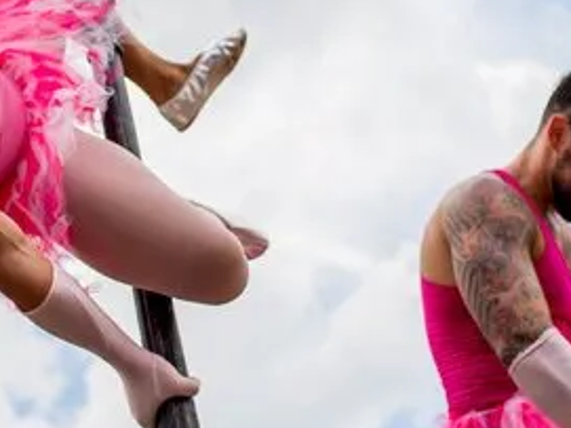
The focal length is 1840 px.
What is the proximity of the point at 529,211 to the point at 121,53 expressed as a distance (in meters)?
1.00

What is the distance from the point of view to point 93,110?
379 cm

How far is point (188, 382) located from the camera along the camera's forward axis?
11.1 feet

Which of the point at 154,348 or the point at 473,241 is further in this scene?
the point at 473,241

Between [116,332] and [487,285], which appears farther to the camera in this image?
[487,285]

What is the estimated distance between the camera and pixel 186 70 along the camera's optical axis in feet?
14.4

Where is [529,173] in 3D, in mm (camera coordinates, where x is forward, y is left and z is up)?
(4418, -581, 96)

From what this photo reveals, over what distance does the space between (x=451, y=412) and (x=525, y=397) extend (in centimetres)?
25

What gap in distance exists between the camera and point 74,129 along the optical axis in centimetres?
369

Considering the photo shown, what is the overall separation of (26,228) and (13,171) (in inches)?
4.7

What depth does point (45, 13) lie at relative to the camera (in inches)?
153

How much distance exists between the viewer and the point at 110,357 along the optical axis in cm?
340

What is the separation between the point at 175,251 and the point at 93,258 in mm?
168

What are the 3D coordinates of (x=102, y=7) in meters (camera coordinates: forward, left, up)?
(4.00, 0.40, 0.45)

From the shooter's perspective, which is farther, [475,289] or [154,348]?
[475,289]

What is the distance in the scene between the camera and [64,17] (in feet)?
12.7

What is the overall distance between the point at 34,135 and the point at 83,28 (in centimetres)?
36

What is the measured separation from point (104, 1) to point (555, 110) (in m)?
1.19

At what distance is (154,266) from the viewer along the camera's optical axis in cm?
360

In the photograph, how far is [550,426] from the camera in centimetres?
416

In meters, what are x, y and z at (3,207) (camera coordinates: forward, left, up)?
(3.66, 0.56, 0.01)
